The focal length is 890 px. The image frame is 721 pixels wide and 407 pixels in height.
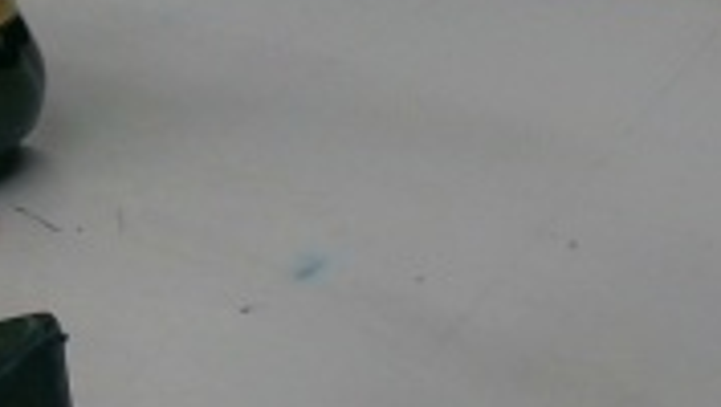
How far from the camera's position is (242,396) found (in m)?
0.20

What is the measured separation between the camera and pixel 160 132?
1.028ft

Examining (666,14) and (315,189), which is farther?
(666,14)

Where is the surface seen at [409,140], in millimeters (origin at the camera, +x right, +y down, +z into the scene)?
(17, -21, 302)

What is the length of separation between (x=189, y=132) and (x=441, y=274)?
0.12 metres

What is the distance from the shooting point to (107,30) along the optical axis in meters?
0.39

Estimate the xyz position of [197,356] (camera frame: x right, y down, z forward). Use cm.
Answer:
(-3.9, 3.7, 21.4)

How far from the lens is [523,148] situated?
29.6cm

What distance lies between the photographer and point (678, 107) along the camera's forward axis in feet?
1.05

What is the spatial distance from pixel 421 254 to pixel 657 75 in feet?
0.50

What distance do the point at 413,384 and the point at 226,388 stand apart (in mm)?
43

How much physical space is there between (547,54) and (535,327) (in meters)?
0.17

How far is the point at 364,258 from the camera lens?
0.24 m

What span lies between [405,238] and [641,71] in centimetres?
14.9

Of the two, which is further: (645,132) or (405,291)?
(645,132)

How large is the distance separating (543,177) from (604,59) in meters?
0.10

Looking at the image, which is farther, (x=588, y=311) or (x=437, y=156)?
(x=437, y=156)

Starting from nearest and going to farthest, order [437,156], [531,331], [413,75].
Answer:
[531,331] → [437,156] → [413,75]

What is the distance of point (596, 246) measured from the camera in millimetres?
246

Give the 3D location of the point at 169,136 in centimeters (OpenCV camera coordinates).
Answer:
(-6.4, -2.2, 31.1)

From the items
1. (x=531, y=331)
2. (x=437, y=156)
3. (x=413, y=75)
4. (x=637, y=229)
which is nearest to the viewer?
(x=531, y=331)

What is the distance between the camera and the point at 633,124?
0.31 meters

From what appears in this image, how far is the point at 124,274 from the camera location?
24.3cm
